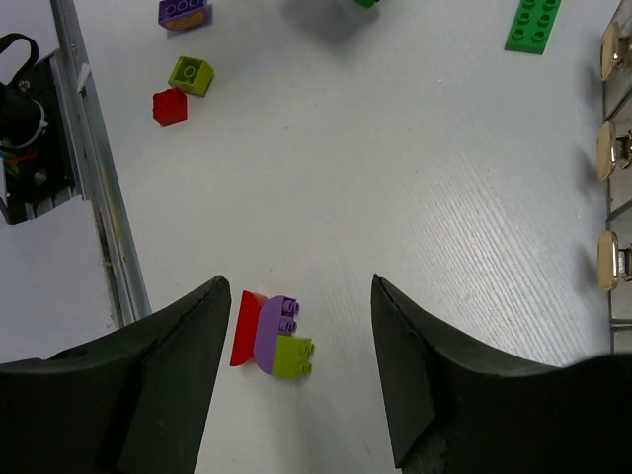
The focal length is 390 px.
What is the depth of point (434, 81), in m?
0.35
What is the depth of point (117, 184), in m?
0.45
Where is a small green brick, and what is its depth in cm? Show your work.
Pixel: (292, 353)
Endpoints: (290, 379), (296, 338)
Size in the image = √((296 − 290)² + (379 − 338)²) = 41 px
Physical size ≈ 3.2 cm
Depth = focal length × physical size ÷ size in the image = 390 × 3.2 ÷ 41 = 30.4 cm
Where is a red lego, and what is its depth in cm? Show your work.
Pixel: (170, 103)
Endpoints: (170, 89), (170, 124)
Size in the image = 124 − 89 = 35 px
Physical size ≈ 3.8 cm
Depth = focal length × physical size ÷ size in the image = 390 × 3.8 ÷ 35 = 42.3 cm
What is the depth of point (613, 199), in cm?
28.1
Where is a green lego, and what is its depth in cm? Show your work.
Pixel: (534, 20)
Endpoints: (515, 19), (550, 31)
Size in the image = √((550 − 515)² + (31 − 19)²) = 37 px
Physical size ≈ 3.1 cm
Depth = focal length × physical size ÷ size in the image = 390 × 3.1 ÷ 37 = 32.7 cm
